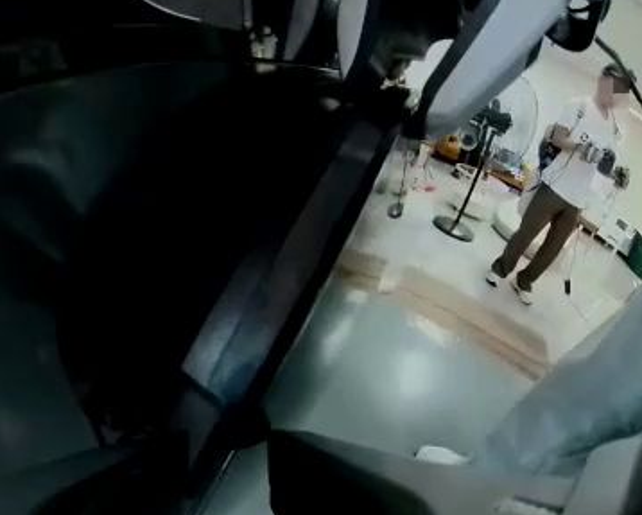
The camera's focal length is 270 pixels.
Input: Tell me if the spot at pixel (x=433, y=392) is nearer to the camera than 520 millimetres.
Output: No
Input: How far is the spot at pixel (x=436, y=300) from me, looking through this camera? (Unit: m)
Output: 1.281 metres
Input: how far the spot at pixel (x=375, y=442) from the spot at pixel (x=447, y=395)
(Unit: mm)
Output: 330 millimetres
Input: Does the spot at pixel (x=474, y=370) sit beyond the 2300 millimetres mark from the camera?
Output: No
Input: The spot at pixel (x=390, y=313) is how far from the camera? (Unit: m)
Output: 1.077 metres
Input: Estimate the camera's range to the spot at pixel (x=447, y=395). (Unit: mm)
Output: 833 millimetres
